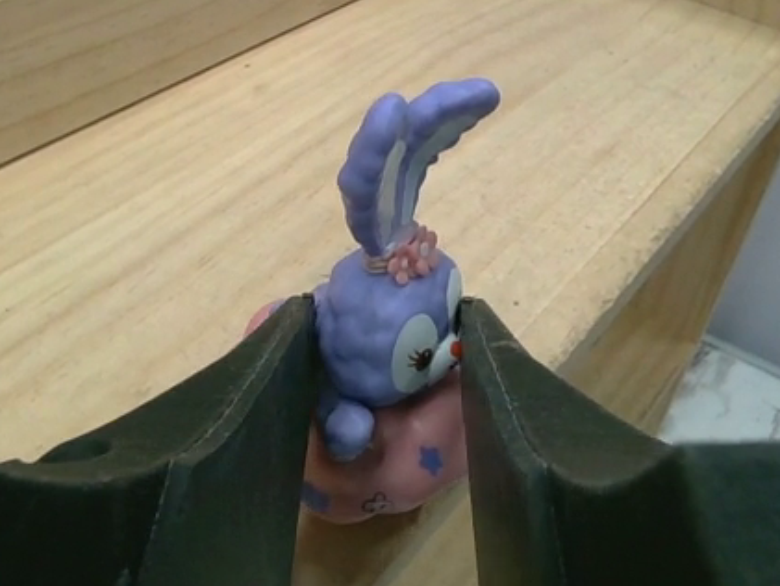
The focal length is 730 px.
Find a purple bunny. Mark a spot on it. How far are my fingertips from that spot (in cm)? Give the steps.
Where the fingertips would meet: at (386, 315), depth ≈ 14.9 cm
Purple bunny: at (386, 308), depth ≈ 13.3 cm
Forward = object depth - fingertip depth = 13.3 - 14.9 = -1.6 cm
Right of the fingertips ≈ 0.1 cm
Down from the fingertips ≈ -0.3 cm
Total distance = sqrt(forward^2 + right^2 + down^2) = sqrt((-1.6)^2 + 0.1^2 + (-0.3)^2) = 1.6 cm
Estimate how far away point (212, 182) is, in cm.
24.1
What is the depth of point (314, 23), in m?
0.32
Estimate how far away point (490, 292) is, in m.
0.21
